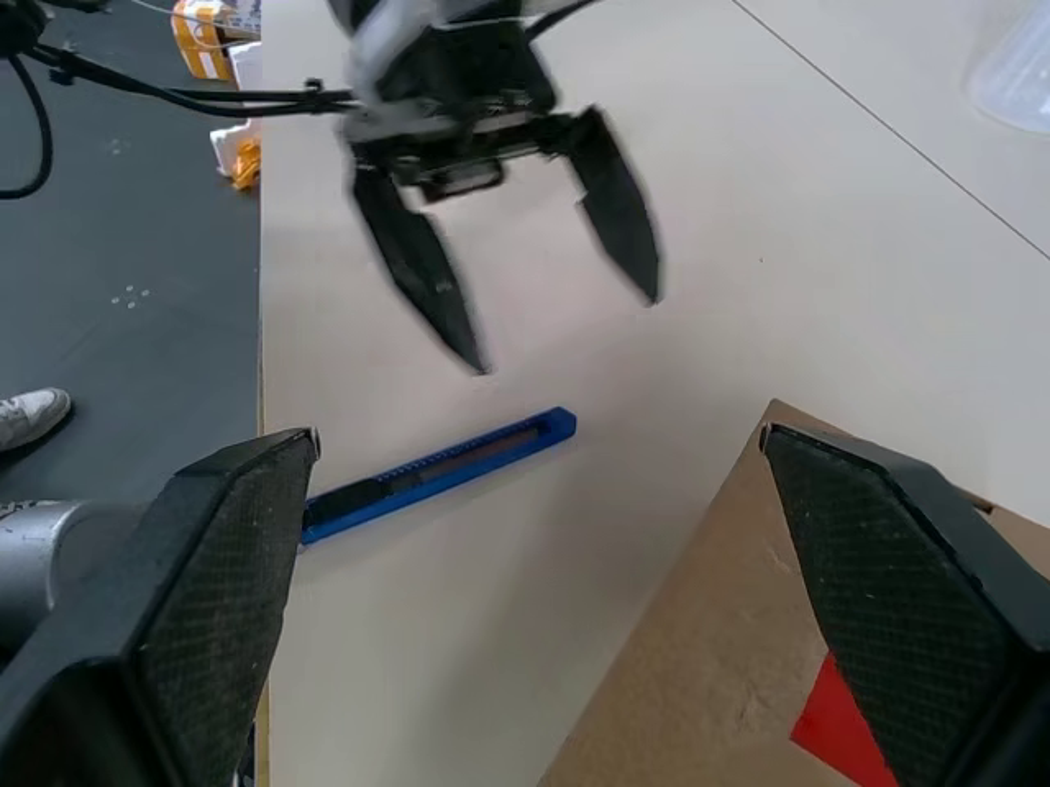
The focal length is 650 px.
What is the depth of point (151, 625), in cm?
5.5
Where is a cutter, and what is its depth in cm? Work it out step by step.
Location: (438, 473)
Edge pixels: (429, 455), (443, 491)
Apparent size = sqrt((443 - 429)^2 + (491 - 455)^2) = 39 px
Physical size: about 1.5 cm
Distance from the camera = focal length * physical size / apparent size = 650 * 1.5 / 39 = 25.0 cm
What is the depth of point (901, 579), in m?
0.07
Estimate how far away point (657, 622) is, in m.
0.15
